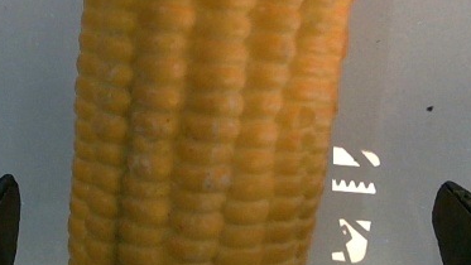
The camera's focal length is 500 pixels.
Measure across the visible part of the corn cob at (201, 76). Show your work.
Actual span ≈ 4.3 cm
Opposite edges: (78, 68), (339, 86)
Apparent span = √((339 − 78)² + (86 − 68)²) = 262 px
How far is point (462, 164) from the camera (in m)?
0.120
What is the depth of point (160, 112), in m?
0.074
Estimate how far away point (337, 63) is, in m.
0.081
